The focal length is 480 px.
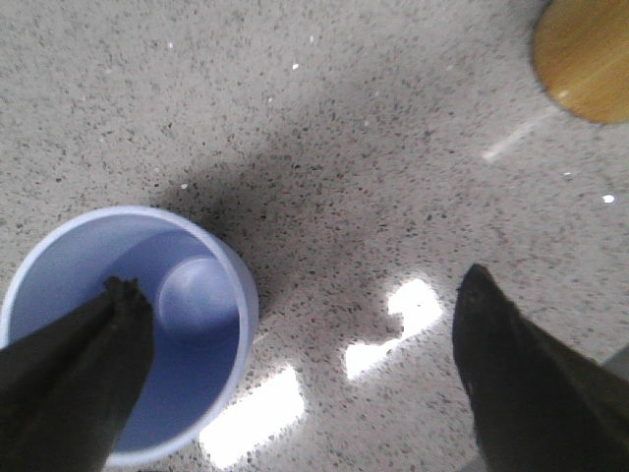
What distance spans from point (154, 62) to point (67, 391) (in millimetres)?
237

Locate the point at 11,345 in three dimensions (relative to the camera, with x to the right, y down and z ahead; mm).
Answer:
(-46, 20, 74)

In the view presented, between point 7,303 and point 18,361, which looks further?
point 7,303

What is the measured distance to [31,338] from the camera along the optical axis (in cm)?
7.5

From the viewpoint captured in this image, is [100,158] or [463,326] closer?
[463,326]

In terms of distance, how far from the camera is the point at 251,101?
27.0 cm

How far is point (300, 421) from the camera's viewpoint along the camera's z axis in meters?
0.250

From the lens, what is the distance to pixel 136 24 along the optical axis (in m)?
0.277

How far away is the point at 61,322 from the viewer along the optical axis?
0.265 feet

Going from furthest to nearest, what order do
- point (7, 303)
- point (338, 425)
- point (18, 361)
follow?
1. point (338, 425)
2. point (7, 303)
3. point (18, 361)

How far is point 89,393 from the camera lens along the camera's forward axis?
7.8 cm

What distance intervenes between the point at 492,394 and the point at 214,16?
10.00 inches

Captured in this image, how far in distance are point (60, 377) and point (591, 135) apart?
0.911 ft

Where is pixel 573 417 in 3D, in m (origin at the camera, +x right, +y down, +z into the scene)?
(0.037, 0.029, 0.069)

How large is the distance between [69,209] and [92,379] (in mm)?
212

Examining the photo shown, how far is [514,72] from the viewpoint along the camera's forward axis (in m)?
0.271

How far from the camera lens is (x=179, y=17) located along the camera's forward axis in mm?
278

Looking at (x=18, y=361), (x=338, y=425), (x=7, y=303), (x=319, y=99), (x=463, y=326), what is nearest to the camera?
(x=18, y=361)

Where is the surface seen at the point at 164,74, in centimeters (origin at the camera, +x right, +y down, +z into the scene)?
(-8.5, -7.9, 27.3)

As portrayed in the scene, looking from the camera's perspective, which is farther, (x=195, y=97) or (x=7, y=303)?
(x=195, y=97)

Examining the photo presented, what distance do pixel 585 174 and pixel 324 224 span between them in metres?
0.143

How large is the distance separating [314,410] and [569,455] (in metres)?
0.196

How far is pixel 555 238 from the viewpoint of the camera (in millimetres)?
258
